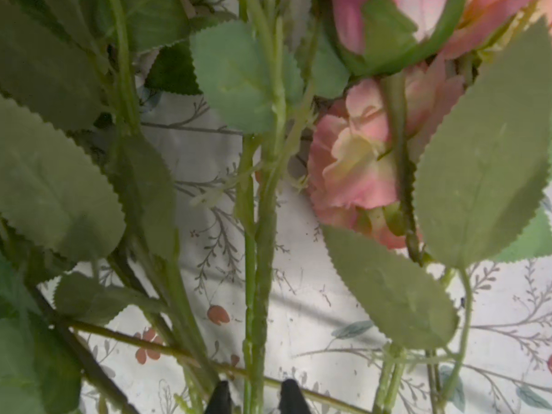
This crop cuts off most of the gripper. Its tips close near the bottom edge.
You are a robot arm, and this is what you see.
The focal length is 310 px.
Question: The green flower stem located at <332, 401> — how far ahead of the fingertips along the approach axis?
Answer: 0.040 meters.

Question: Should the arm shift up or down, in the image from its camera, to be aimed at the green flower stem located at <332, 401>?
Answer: Down.

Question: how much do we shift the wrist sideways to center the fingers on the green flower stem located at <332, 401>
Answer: 0.041 meters to the right.

